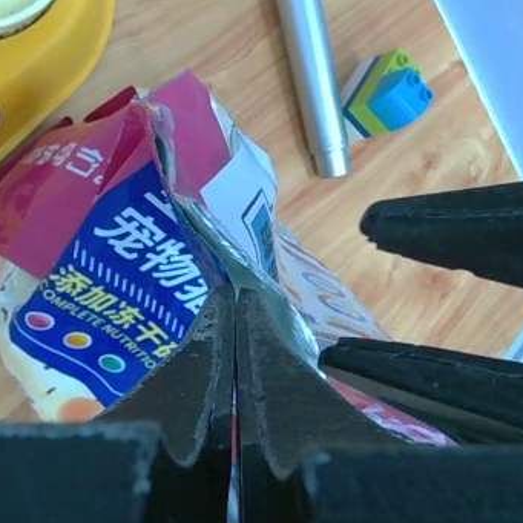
> How much is the width of the small toy block? Answer in centimeters.
Around 6.6cm
> From the camera, how far is the silver microphone? Answer in centimeters.
Around 49.3cm
> Distance, the small toy block at [388, 98] to the silver microphone at [301, 5]? Answer in centimeters.
Around 9.5cm
> What distance is the small toy block from the camera at? Answer in centimeters.
Around 48.8cm
